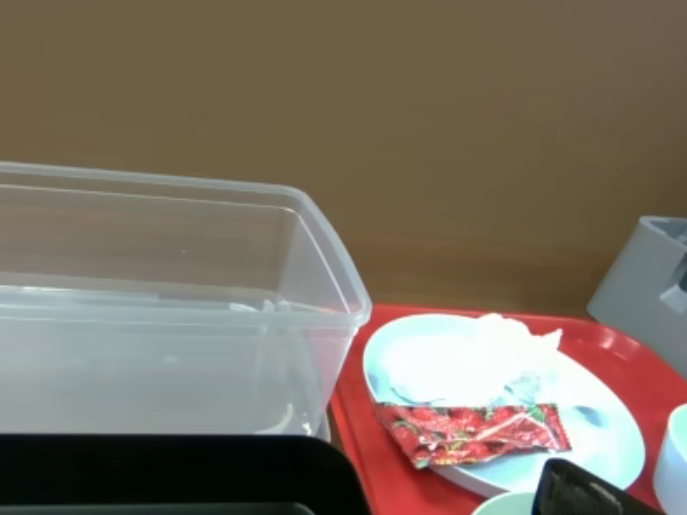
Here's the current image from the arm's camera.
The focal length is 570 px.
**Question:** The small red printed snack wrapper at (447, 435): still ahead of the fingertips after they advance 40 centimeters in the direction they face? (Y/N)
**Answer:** N

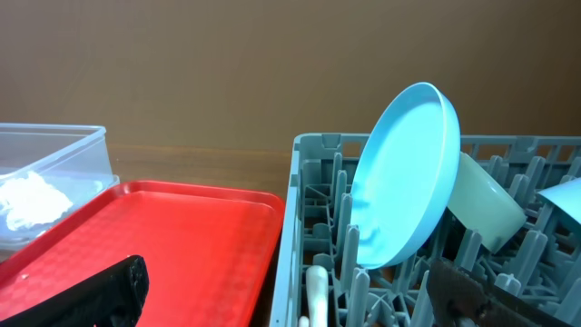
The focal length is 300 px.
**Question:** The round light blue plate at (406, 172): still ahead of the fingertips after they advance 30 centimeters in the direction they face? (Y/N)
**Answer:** N

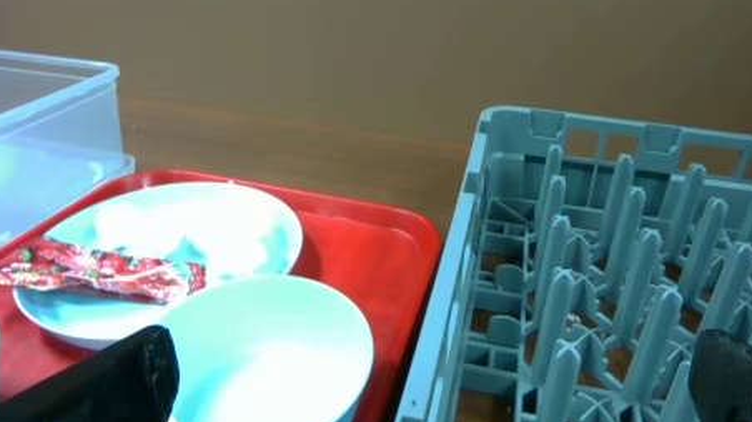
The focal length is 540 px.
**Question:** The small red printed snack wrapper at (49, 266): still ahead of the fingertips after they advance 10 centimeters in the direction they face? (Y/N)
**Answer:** Y

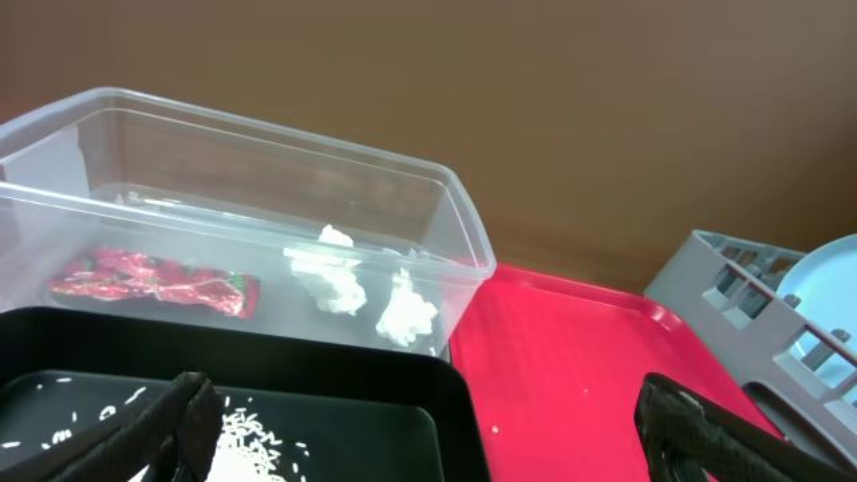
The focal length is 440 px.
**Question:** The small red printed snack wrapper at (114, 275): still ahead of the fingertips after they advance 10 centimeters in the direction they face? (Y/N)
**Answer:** Y

